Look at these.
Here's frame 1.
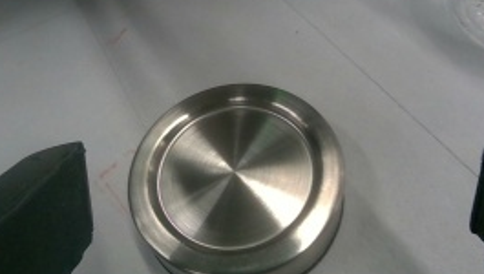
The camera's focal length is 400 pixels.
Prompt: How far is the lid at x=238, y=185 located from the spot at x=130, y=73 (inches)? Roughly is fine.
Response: 4 inches

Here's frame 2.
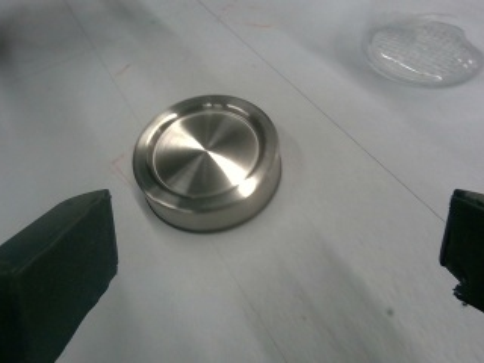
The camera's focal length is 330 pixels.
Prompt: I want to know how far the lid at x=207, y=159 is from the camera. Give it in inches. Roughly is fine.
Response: 6 inches

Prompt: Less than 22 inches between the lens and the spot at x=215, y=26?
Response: Yes

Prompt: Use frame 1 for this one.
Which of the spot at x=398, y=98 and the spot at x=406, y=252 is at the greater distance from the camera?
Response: The spot at x=398, y=98

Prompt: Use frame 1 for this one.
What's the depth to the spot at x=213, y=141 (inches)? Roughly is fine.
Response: 5 inches

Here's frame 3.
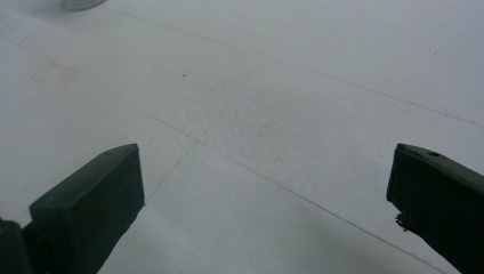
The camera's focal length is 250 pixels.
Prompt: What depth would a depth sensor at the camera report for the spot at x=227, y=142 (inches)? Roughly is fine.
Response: 7 inches

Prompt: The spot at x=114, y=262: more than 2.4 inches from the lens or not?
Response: Yes

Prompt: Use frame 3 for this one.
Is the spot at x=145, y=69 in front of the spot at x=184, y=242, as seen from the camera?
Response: No

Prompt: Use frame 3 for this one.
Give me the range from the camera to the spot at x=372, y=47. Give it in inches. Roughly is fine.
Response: 8 inches

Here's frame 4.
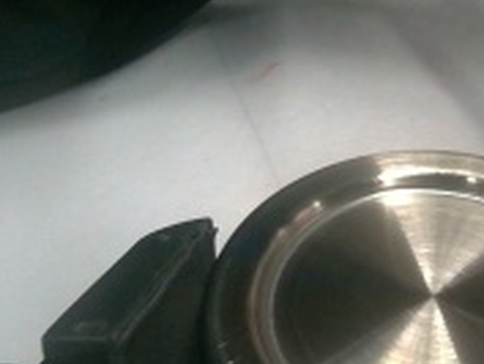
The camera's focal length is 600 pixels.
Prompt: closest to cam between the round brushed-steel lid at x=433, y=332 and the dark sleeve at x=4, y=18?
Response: The round brushed-steel lid

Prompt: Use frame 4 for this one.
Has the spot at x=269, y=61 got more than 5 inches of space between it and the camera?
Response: Yes

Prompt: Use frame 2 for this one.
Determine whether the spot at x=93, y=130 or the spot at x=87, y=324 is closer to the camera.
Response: The spot at x=87, y=324

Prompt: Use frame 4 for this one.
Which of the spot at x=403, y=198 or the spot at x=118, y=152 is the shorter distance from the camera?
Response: The spot at x=403, y=198

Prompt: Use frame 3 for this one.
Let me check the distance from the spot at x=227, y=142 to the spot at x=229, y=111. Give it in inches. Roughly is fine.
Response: 1 inch

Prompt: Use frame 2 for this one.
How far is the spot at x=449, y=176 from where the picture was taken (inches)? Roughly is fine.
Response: 6 inches

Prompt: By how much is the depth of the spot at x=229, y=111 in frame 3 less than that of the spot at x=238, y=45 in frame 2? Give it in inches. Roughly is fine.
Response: 2 inches

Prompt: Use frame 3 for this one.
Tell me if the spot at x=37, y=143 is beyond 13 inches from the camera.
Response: No

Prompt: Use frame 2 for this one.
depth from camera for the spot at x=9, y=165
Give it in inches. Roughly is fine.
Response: 8 inches

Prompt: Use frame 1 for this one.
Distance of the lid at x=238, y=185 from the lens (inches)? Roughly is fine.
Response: 5 inches

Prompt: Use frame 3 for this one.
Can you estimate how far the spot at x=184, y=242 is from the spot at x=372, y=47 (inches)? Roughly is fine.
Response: 8 inches

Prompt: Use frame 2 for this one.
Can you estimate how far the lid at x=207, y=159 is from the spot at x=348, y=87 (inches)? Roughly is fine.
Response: 4 inches

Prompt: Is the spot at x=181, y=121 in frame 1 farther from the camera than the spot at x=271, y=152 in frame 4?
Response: No

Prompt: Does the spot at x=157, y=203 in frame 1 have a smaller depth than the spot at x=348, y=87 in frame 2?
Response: Yes

